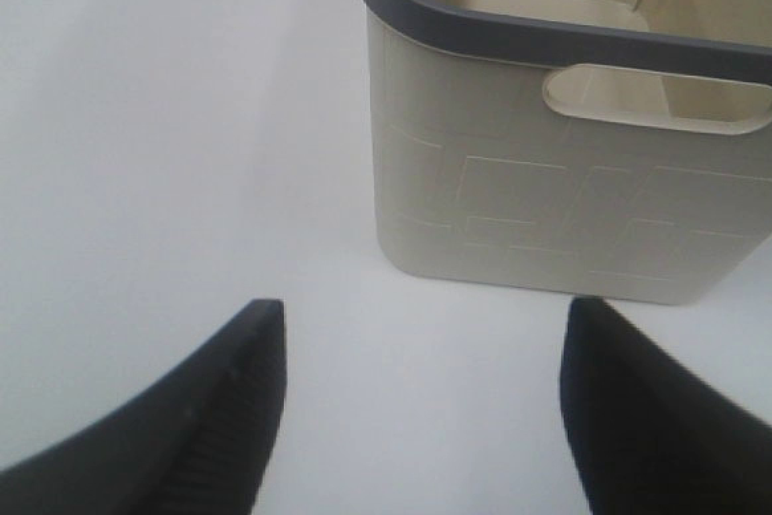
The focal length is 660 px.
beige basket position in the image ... 597,198
